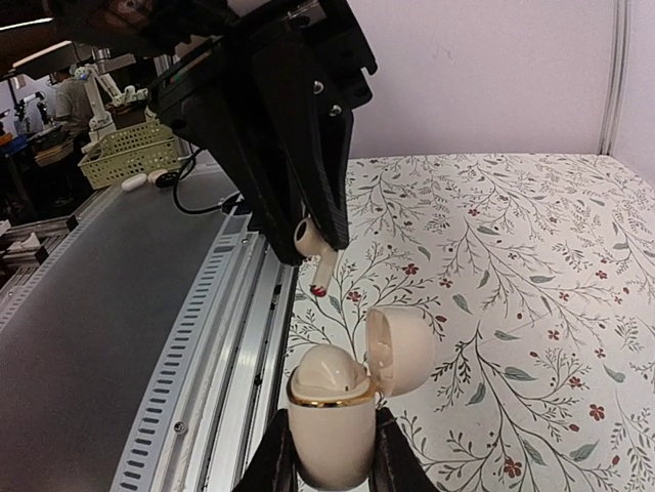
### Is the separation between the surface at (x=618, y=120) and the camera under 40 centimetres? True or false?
False.

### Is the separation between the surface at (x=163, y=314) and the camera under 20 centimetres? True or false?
False.

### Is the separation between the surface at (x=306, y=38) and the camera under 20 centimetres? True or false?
True.

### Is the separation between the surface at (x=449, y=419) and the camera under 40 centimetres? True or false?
True.

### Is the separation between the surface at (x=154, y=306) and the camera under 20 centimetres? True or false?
False.

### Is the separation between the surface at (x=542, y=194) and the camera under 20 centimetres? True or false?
False.

